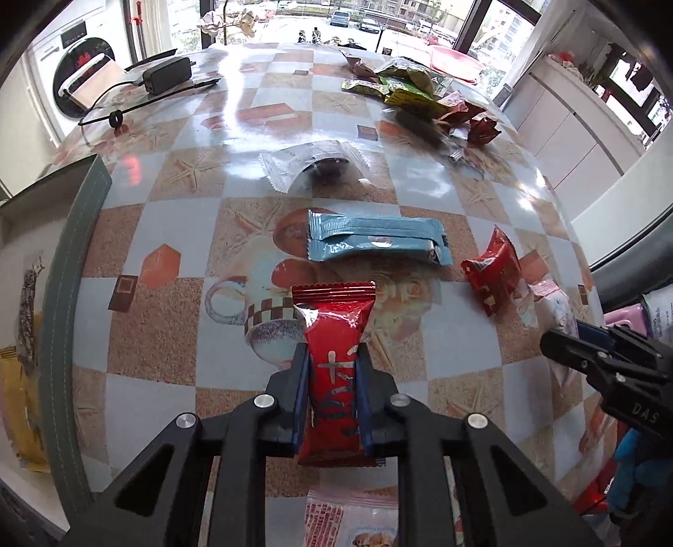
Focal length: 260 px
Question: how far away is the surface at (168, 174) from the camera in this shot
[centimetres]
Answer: 17.0 cm

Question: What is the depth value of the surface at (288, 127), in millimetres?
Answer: 206 mm

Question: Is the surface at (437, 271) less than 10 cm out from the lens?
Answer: No

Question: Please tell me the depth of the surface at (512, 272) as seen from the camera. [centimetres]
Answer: 15.6 cm

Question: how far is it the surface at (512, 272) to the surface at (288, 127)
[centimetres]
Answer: 22.8 cm

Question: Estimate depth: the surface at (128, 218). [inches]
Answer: 5.9 in

